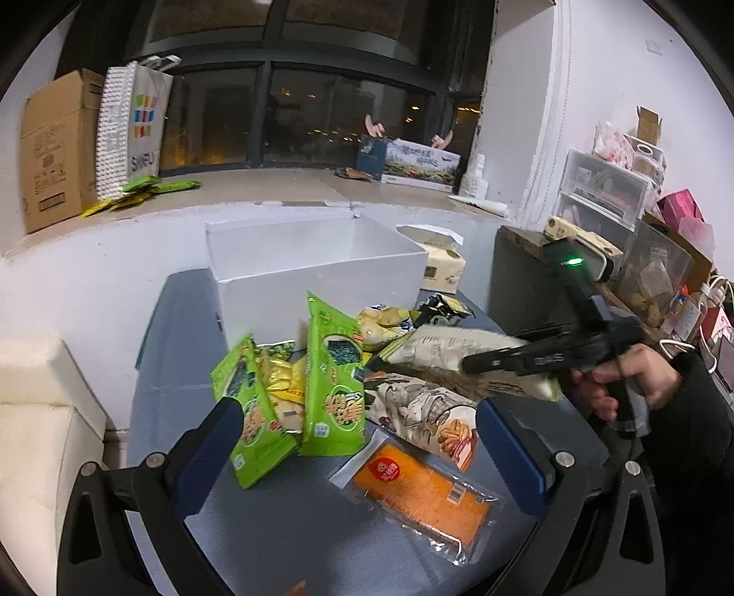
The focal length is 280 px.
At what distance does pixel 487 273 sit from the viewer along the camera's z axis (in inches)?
32.59

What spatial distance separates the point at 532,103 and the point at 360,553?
1.069 m

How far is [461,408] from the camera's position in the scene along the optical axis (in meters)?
0.206

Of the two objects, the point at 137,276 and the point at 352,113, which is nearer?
the point at 137,276

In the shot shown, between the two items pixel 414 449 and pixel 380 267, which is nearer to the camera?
pixel 414 449

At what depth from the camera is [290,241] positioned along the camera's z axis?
47.5cm

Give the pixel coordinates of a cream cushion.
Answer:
(41,413)

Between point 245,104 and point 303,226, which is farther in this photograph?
point 245,104

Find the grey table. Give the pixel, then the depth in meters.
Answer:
(257,527), 0.173 meters

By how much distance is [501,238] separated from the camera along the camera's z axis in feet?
2.490

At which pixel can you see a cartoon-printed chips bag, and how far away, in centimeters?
(427, 413), 22.0 centimeters

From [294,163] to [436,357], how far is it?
955mm

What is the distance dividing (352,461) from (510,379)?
16.7 cm

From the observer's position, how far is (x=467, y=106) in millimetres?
841

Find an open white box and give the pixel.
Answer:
(317, 262)

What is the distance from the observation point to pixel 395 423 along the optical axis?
0.250 meters

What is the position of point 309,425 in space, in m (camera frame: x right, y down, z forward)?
(-0.040, 0.083, 0.204)

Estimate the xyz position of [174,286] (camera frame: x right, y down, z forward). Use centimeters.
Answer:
(-34.5, -5.8, 43.5)

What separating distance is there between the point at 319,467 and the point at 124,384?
0.687 metres

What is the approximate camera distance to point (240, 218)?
47.1cm

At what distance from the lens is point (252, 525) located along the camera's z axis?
174 mm
